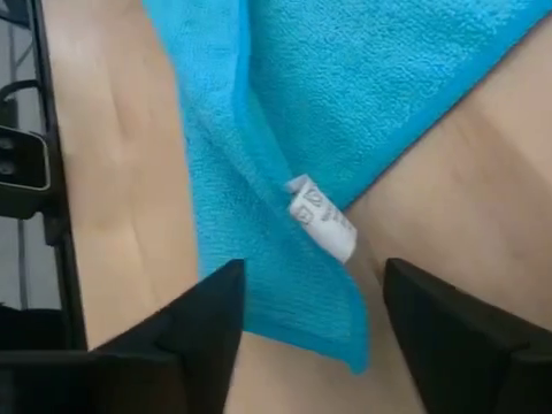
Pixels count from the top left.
Question: The spot at pixel 58,372 or the spot at pixel 116,39, farther from camera?
Answer: spot at pixel 116,39

Question: The black frame rail near 58,175 or the spot at pixel 488,25, farther from camera?
Answer: black frame rail near 58,175

Question: The spot at pixel 252,77 or the white label near 323,219, farther from camera?
Answer: spot at pixel 252,77

